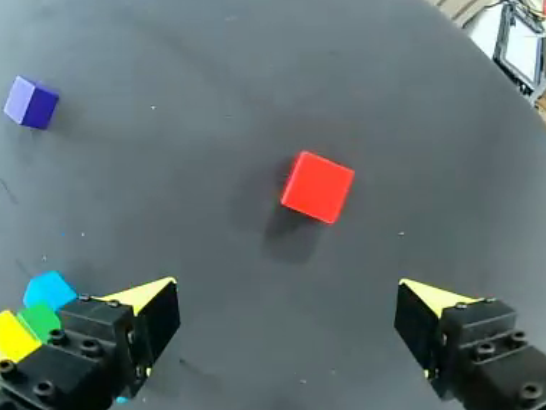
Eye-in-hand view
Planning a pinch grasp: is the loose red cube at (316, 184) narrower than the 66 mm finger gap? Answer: yep
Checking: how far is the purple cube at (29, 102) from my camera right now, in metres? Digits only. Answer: 0.153
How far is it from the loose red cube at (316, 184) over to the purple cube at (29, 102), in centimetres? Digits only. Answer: 20.6
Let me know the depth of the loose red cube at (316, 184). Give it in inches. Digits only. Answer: 6.2
